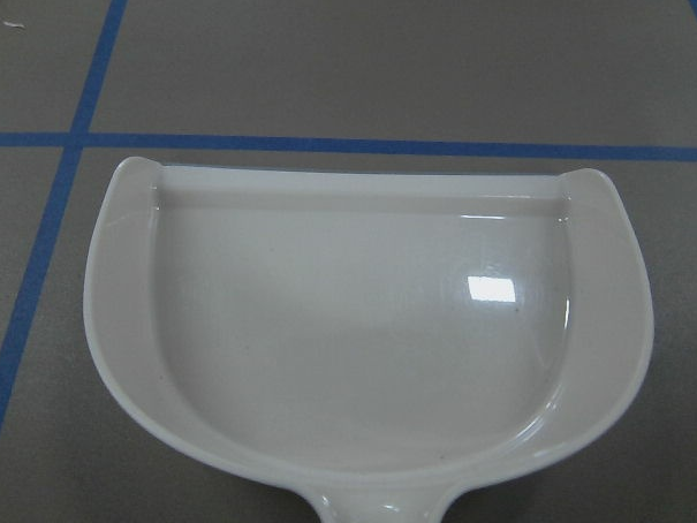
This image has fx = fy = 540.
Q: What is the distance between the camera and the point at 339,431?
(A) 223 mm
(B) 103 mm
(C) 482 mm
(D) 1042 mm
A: A
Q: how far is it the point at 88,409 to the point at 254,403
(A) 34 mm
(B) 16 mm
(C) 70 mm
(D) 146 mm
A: C
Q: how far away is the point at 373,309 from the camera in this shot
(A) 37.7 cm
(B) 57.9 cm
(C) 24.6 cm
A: C
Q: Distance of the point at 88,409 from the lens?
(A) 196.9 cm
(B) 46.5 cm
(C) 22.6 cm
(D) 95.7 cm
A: C
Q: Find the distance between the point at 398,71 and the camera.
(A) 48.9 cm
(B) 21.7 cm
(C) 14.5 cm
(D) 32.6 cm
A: D
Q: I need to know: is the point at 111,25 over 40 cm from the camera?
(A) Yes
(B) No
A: B
